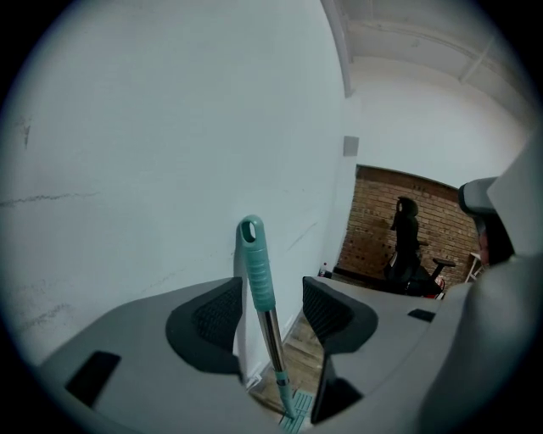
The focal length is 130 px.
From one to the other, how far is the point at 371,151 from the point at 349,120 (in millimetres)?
382

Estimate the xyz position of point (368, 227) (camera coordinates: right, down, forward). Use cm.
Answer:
(114.5, 13.8, 131.9)

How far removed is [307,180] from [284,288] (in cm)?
29.1

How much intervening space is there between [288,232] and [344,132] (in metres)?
1.32

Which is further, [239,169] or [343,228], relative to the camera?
[343,228]

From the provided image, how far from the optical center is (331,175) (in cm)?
65.1

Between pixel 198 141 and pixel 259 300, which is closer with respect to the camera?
pixel 198 141

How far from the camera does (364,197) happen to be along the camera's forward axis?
51.61 inches

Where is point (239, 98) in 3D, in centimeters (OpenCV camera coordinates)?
(-2.8, -9.9, 8.3)

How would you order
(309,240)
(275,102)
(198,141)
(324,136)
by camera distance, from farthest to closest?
(309,240) → (324,136) → (275,102) → (198,141)

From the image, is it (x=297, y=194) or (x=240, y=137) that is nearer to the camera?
(x=240, y=137)

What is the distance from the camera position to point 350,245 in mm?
1443

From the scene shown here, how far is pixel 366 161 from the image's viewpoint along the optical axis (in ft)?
3.61

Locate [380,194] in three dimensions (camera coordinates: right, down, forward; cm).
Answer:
(124.1, -24.9, 121.1)

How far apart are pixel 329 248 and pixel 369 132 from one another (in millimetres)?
1366

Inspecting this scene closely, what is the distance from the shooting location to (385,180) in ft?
3.80

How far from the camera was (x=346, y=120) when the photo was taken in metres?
1.01

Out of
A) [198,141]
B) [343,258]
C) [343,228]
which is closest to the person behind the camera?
[198,141]

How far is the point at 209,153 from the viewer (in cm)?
8.0

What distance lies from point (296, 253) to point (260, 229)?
247mm

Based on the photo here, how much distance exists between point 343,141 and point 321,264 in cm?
138.0

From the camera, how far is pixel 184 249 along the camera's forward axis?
79 millimetres

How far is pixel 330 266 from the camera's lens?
1419 millimetres
